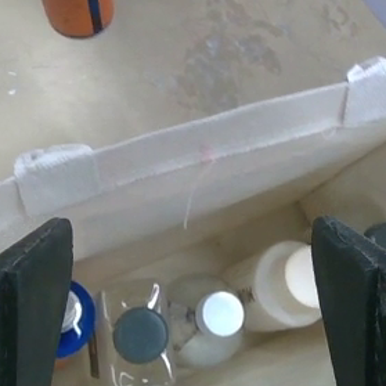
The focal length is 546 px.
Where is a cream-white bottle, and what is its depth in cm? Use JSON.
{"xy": [277, 285], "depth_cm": 42.3}
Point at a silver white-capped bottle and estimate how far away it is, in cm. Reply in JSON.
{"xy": [214, 320], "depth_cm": 37.4}
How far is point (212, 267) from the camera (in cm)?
55.4
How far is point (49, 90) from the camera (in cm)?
57.6
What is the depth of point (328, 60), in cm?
68.6
